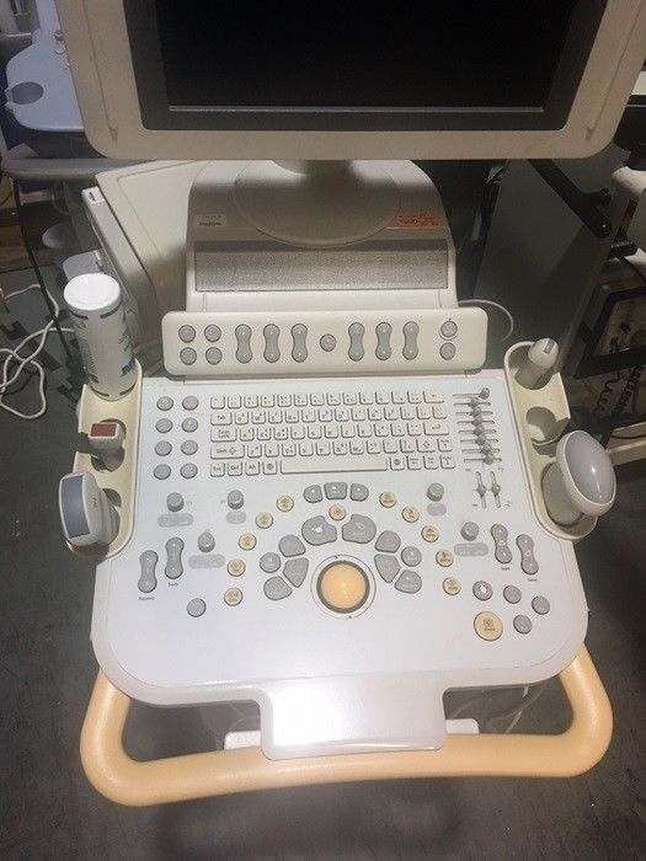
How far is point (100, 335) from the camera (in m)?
0.667
